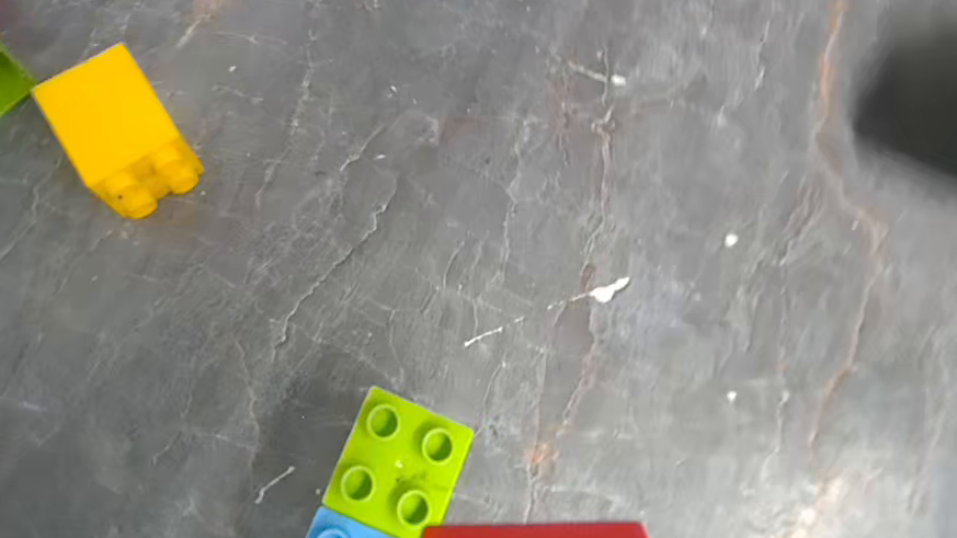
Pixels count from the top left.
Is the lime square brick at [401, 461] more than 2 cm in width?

yes

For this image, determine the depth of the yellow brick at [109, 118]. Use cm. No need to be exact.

25 cm

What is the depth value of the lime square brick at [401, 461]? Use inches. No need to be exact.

8 in

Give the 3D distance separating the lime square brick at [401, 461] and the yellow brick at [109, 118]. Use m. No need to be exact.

0.15 m

